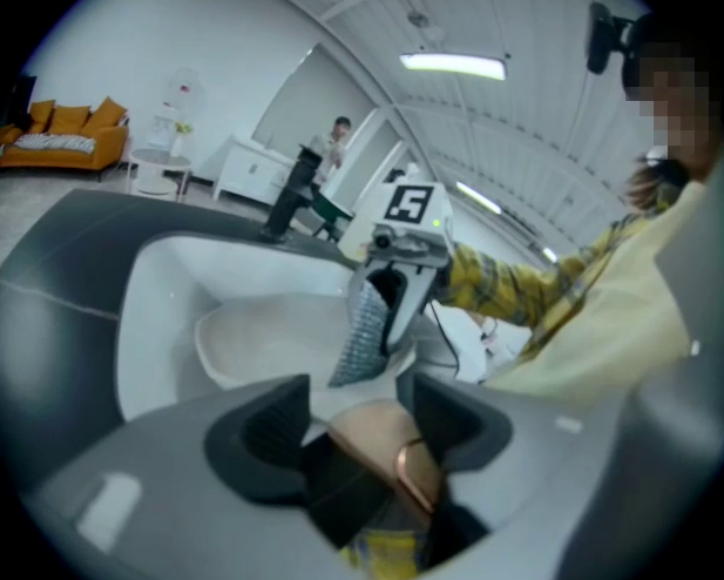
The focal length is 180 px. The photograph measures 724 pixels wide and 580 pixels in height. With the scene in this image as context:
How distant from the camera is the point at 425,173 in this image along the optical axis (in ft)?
12.218

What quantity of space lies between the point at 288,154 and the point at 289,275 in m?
2.909

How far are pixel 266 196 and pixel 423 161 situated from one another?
3.506 m

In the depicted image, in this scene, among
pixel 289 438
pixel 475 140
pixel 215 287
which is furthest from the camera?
pixel 475 140

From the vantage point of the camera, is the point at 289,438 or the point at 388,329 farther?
the point at 388,329

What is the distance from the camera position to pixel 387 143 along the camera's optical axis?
293.8 cm

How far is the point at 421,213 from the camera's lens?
6.72 inches

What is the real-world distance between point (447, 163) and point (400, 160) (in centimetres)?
102.0

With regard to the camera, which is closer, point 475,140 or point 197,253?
point 197,253

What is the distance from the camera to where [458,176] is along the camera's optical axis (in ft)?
10.432

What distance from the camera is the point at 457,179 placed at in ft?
10.906

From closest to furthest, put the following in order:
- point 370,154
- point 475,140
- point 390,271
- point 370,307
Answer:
1. point 370,307
2. point 390,271
3. point 475,140
4. point 370,154

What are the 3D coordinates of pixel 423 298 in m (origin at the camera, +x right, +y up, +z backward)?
(0.061, -0.009, -0.171)

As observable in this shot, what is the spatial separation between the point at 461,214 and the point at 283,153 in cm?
393.4

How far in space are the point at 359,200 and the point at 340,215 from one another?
113.1 centimetres

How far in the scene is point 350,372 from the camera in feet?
0.458

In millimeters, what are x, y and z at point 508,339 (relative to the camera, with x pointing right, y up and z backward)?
(2940, -1009, -2886)

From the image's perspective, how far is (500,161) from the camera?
1.993 meters

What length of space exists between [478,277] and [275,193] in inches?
103.07

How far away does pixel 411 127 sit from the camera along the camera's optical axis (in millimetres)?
2560

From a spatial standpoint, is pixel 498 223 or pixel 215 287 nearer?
pixel 215 287

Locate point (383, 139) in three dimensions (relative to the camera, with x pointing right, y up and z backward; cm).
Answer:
(41.8, 294.1, -279.6)

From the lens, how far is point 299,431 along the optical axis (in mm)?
68
